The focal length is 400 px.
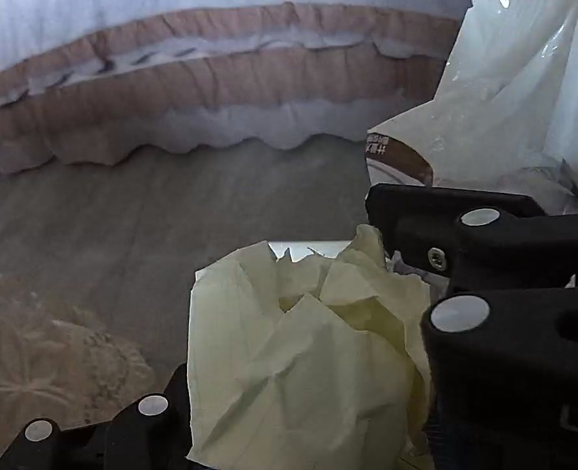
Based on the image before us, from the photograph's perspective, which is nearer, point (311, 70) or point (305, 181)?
point (311, 70)

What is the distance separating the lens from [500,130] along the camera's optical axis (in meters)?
0.091

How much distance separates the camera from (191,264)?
653 mm

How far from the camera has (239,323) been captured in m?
0.076

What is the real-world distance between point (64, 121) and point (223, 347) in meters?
0.819

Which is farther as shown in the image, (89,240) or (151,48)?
(89,240)

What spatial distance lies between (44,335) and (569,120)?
289 mm

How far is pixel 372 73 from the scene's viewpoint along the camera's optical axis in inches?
22.55

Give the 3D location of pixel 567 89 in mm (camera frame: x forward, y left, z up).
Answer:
(77, -68, 36)

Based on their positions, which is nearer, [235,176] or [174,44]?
[174,44]

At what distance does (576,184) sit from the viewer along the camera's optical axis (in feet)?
0.273

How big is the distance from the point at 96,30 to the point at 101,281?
0.427 m

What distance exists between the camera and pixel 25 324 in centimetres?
21.4

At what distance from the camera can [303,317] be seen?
0.239ft

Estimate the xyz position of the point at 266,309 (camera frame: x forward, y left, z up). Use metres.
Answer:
(0.078, 0.005, -0.015)

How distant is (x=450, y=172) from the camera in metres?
0.099

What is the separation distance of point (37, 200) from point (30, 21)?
1.407 feet

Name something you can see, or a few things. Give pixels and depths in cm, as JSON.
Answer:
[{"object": "crumpled pale-yellow paper wad", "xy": [303, 372], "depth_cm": 6.5}]
